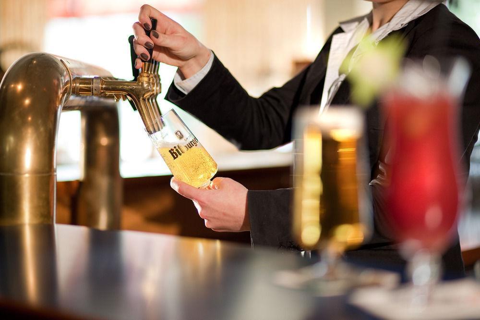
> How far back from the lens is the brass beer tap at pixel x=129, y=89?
123 cm
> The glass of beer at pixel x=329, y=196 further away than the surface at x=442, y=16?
no
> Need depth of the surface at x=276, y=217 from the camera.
122 cm
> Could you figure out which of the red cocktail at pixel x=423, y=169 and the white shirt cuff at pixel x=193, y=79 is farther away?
the white shirt cuff
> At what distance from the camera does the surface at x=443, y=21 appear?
135 cm
